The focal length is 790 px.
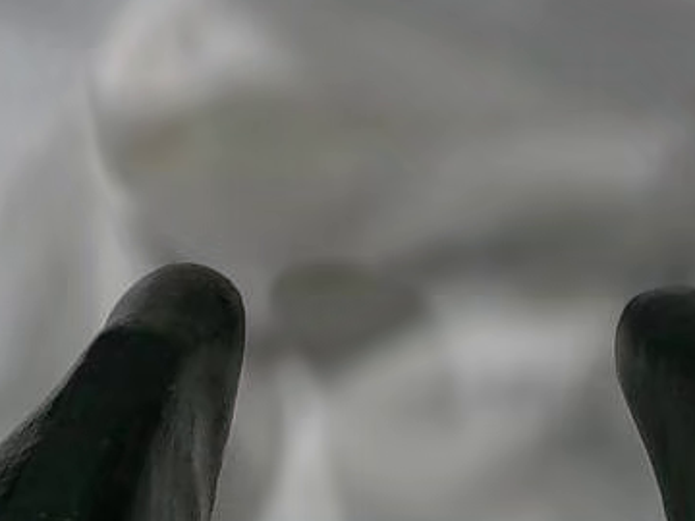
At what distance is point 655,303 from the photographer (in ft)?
0.312

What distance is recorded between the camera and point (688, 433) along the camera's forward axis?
0.260 feet

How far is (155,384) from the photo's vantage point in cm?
7.0

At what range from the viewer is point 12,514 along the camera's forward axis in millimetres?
60

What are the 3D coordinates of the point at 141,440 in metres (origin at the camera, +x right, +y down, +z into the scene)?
(-0.017, 0.015, 0.065)

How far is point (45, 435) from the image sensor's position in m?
0.064

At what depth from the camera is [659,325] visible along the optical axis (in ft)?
0.295

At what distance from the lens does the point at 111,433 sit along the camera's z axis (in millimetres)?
65

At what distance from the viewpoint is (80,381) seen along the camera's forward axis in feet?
0.227

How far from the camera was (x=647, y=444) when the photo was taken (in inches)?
3.73
